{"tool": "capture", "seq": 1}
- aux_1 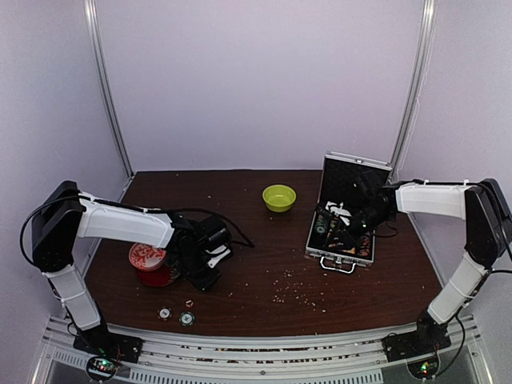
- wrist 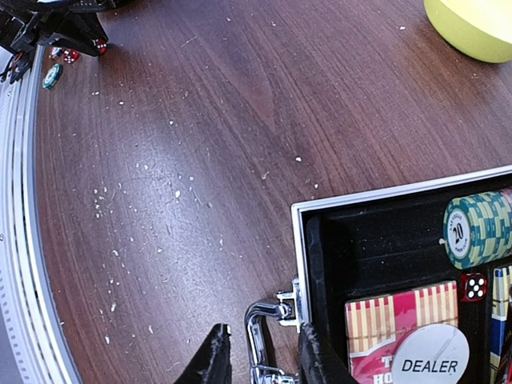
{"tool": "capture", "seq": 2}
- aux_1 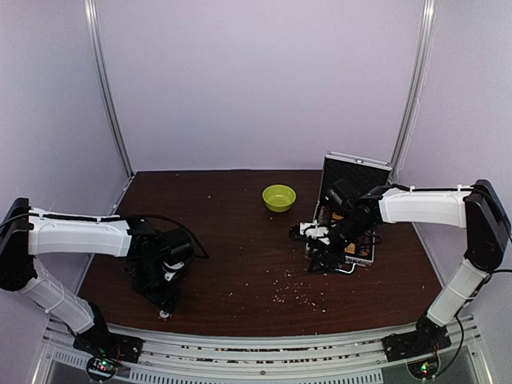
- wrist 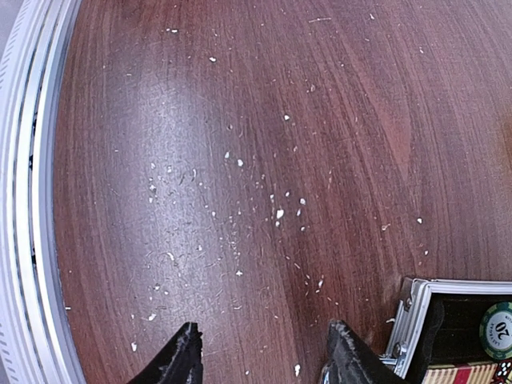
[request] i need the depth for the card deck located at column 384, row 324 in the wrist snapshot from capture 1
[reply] ~121 millimetres
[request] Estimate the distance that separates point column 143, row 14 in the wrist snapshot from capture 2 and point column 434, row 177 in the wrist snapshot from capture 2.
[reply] ~275 millimetres
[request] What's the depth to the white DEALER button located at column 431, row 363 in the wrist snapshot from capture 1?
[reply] ~105 millimetres
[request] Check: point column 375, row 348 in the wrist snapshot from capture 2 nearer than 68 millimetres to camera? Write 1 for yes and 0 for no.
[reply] 0
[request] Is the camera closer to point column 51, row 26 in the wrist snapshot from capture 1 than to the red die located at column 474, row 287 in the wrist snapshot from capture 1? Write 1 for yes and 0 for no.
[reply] 0
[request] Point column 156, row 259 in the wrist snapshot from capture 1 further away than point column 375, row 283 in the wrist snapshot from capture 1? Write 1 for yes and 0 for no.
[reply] 1
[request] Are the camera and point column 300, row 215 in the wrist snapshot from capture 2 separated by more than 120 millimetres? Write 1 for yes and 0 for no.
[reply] 1
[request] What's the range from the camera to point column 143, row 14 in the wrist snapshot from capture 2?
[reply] ~198 millimetres
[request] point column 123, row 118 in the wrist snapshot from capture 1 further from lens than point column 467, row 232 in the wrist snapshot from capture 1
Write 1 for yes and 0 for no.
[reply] 1
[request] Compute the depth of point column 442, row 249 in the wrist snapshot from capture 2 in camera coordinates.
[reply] ~149 millimetres
